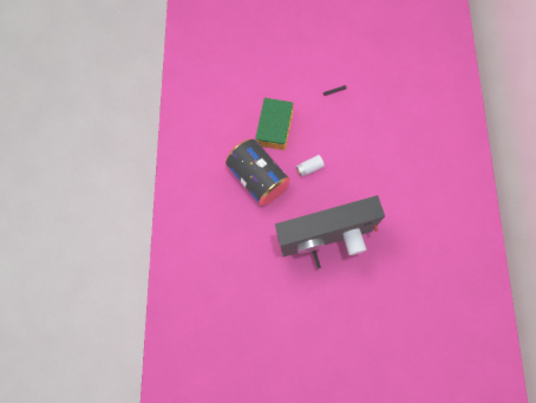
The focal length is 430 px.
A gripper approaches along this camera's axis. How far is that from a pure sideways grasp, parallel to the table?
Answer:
74 degrees.
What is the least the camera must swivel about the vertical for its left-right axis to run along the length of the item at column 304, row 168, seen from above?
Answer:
26 degrees.
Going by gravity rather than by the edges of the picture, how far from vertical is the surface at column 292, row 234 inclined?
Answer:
89 degrees.
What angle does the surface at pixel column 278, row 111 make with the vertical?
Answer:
90 degrees.
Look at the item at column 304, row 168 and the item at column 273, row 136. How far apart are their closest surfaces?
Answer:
0.044 m.
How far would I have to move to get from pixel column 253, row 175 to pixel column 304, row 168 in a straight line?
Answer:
0.107 m.
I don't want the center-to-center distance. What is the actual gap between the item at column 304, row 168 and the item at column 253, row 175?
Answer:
0.029 m.
